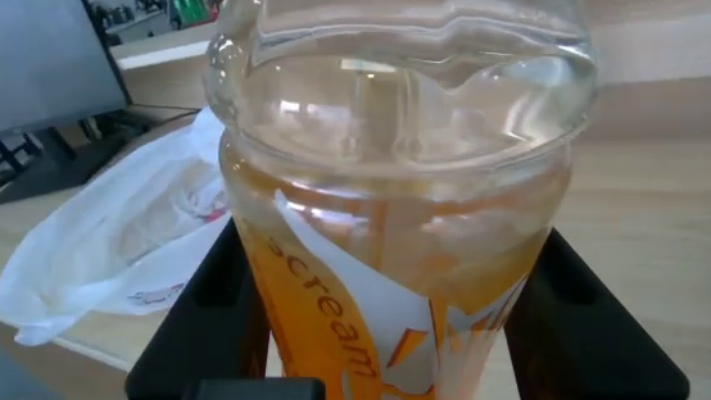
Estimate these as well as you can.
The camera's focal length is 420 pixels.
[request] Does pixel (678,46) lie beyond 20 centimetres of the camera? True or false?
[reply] True.
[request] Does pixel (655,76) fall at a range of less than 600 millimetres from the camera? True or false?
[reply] True.
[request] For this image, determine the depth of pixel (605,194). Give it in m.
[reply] About 0.353 metres.
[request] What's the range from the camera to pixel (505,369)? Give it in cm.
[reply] Approximately 26.5 centimetres.
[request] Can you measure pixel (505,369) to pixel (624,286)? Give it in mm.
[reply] I get 103 millimetres.
